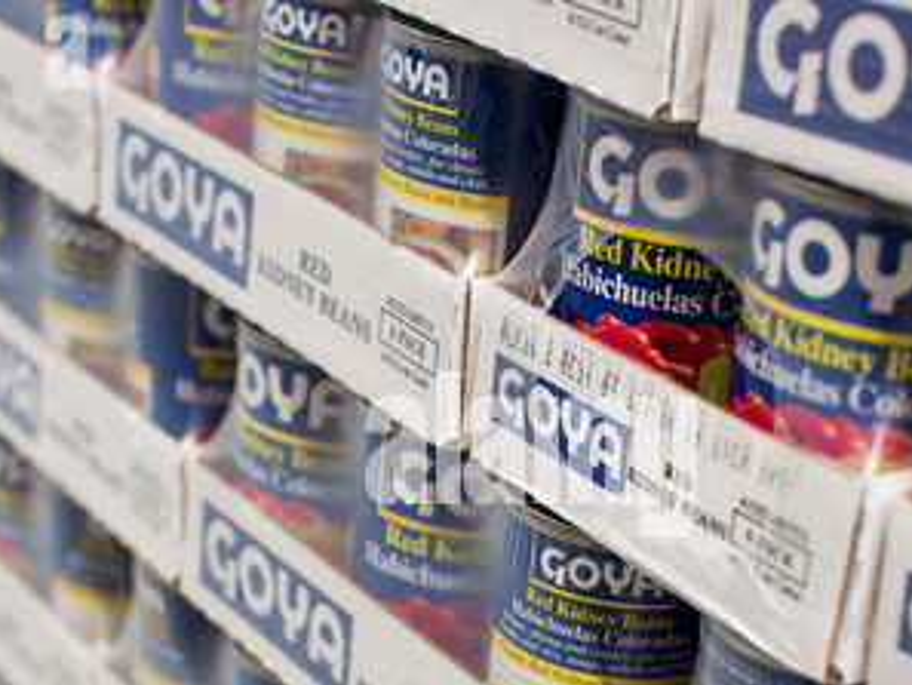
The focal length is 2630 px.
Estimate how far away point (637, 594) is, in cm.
90.2
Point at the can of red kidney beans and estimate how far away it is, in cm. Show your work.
Position in the image: (643, 244)
Edge pixels: (597, 99), (710, 400)
Apparent size = √((710 − 597)² + (400 − 99)²) = 322 px
True size ≈ 10.4 cm
Depth = focal length × true size ÷ apparent size = 2630 × 10.4 ÷ 322 = 84.9 cm
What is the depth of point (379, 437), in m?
1.013
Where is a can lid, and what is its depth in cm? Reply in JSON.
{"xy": [845, 198], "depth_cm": 76.3}
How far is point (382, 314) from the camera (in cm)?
96.3
